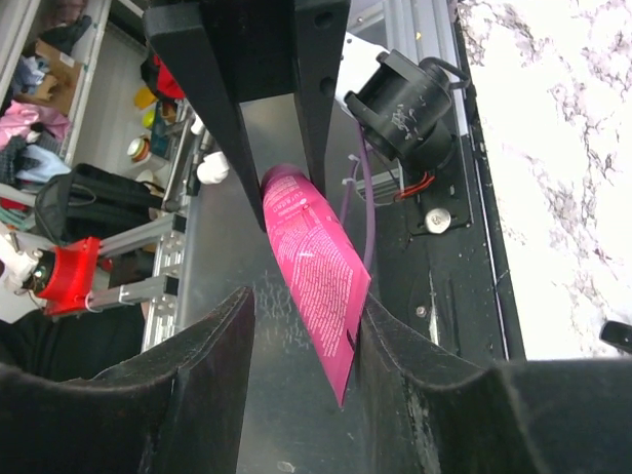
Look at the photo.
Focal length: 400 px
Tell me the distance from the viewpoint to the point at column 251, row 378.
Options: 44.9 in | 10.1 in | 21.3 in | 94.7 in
21.3 in
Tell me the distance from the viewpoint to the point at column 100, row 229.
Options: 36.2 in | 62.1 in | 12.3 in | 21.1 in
62.1 in
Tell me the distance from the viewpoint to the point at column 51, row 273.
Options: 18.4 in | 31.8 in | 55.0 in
31.8 in
